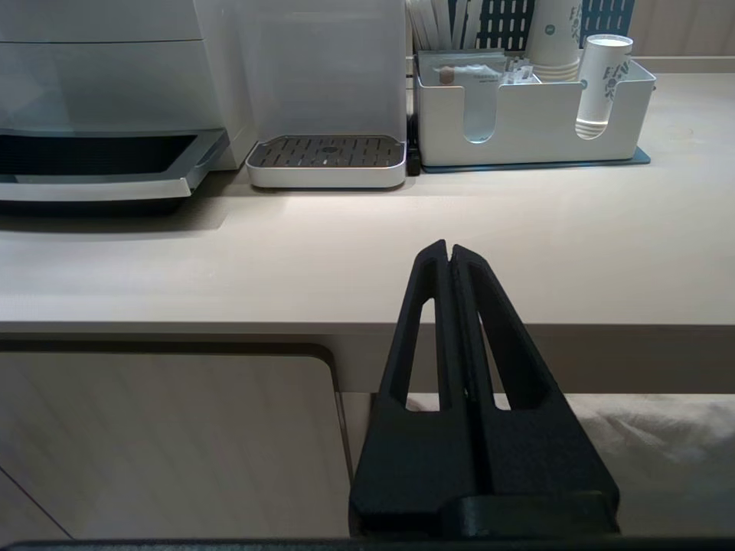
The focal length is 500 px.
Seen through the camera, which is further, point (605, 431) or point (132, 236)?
point (605, 431)

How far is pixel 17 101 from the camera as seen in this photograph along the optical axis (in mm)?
602

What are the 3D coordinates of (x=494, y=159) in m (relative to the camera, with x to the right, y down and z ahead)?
(0.159, -0.145, 0.613)

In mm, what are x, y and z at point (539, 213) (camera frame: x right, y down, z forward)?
(188, -68, 533)

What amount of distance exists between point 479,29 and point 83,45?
17.16 inches

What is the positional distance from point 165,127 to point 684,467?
2.722ft

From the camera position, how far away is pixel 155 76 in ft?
1.86

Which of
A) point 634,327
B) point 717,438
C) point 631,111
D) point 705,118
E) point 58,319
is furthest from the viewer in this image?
point 705,118

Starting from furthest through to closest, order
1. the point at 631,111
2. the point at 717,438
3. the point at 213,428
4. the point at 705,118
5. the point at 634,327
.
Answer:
the point at 705,118, the point at 717,438, the point at 631,111, the point at 213,428, the point at 634,327

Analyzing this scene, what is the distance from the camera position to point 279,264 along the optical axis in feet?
1.60

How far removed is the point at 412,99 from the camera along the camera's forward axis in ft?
2.02

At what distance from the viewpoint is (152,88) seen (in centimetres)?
57.7

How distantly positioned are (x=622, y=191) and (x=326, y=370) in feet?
1.31

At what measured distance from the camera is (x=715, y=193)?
1.799 feet

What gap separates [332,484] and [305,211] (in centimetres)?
31.2

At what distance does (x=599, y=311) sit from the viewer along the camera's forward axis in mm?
406

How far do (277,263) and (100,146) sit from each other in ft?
0.90

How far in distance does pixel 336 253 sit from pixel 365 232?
46 mm

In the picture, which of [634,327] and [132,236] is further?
[132,236]

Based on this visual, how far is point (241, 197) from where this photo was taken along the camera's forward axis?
595 mm

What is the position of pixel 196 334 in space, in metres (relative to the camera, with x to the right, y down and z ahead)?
(-0.150, 0.052, 0.451)

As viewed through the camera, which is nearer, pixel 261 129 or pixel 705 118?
pixel 261 129

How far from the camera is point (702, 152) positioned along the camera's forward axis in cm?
63.2
